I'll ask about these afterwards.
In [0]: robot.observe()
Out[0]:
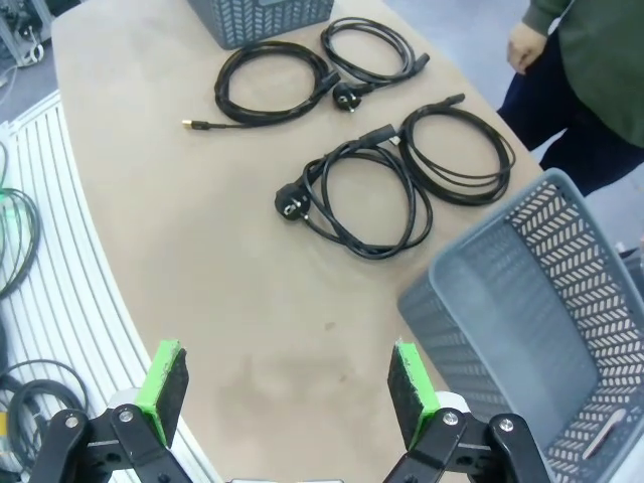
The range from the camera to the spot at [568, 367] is 15.4 in.
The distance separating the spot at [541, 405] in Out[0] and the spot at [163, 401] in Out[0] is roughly 17.9 in.
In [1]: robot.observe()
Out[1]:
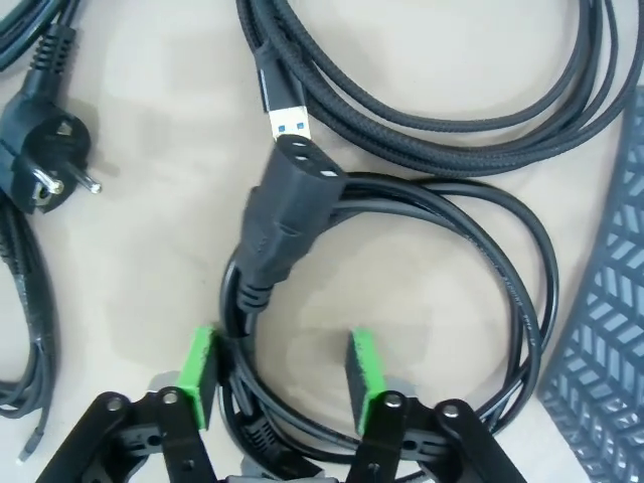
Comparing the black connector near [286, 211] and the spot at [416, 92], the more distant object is the spot at [416, 92].
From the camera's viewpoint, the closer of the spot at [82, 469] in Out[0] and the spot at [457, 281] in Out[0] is the spot at [82, 469] in Out[0].
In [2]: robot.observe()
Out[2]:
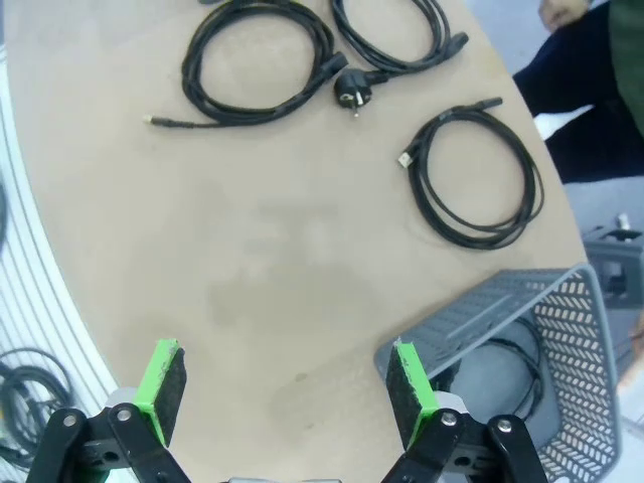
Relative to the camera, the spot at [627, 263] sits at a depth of 41.4 in.
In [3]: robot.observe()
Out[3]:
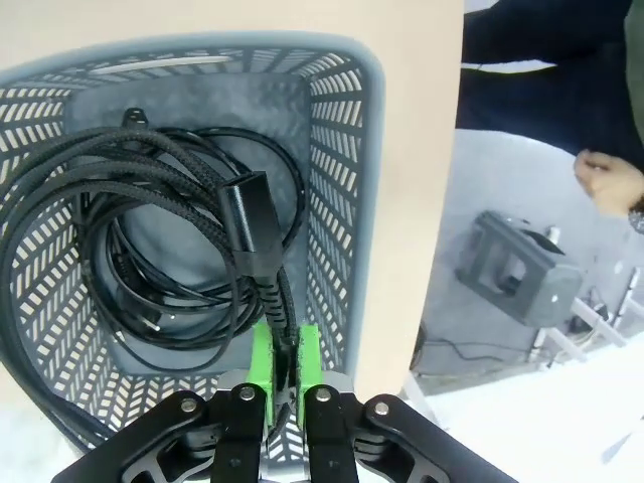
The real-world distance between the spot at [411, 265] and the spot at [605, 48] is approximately 18.1 in.
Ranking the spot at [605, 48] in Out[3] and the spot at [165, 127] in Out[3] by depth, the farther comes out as the spot at [605, 48] in Out[3].
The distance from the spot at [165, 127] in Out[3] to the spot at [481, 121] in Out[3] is 28.9 in.
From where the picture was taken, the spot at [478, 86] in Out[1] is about 4.9 in away.
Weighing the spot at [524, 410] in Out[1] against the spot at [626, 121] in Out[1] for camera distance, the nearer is the spot at [626, 121] in Out[1].
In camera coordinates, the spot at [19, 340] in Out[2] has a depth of 18.1 in.
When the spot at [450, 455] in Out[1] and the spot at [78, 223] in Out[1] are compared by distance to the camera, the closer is the spot at [450, 455] in Out[1].
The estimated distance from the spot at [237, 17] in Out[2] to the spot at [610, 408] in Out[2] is 24.5 in.
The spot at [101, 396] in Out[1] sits 3.4 in from the camera.
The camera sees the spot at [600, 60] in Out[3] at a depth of 14.9 in.
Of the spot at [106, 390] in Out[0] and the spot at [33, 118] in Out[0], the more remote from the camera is the spot at [33, 118] in Out[0].
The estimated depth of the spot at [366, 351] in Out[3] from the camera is 15.3 in.
